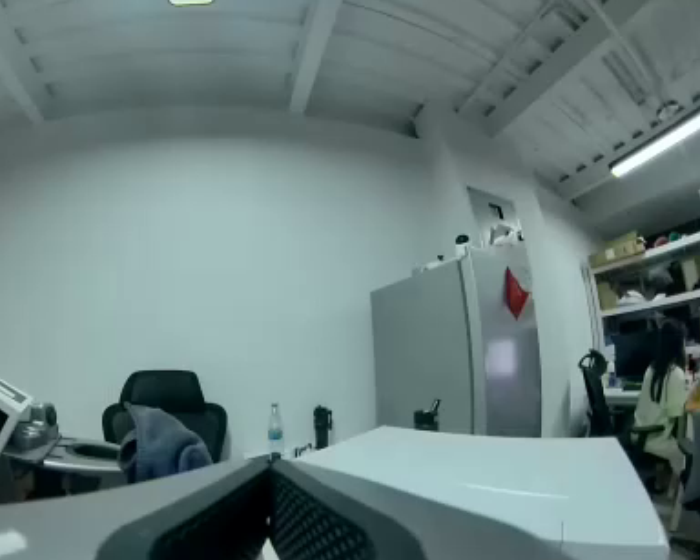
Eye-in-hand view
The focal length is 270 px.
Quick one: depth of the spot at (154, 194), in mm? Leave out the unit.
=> 1182
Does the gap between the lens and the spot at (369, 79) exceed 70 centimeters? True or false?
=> true
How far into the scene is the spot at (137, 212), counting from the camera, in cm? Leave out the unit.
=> 112.1
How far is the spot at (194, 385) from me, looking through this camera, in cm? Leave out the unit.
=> 94.1
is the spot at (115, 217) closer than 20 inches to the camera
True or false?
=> false
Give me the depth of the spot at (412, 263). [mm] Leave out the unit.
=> 1666
